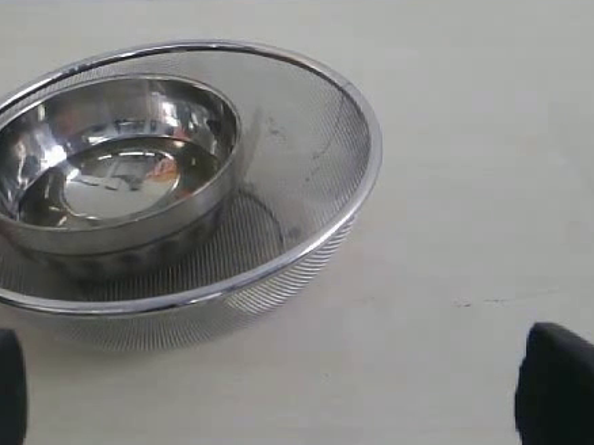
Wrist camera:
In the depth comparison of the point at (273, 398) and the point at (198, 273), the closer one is the point at (273, 398).
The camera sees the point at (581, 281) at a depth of 35.2 cm.
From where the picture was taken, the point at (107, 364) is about 32.5 cm away.
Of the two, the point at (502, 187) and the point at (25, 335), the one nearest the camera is the point at (25, 335).
